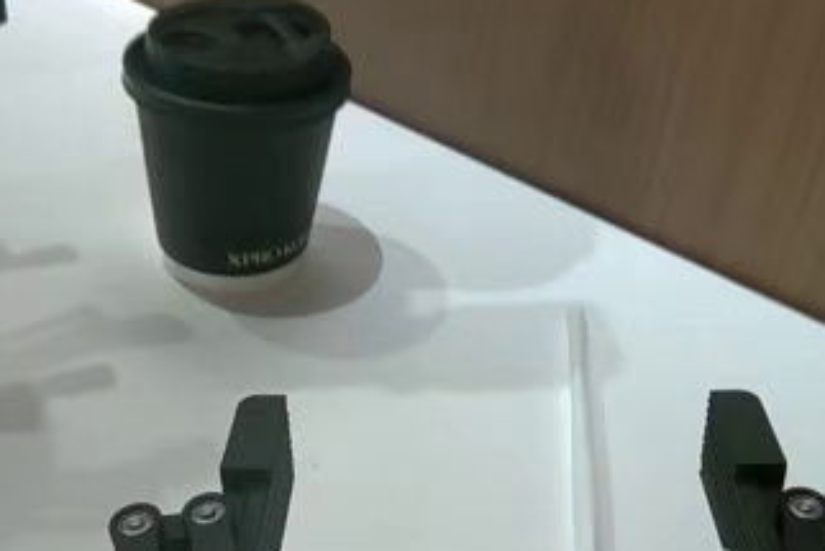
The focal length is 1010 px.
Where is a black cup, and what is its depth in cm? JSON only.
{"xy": [239, 83], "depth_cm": 36.5}
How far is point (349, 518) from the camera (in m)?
0.335
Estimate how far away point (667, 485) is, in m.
0.367
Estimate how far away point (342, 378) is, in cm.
39.1
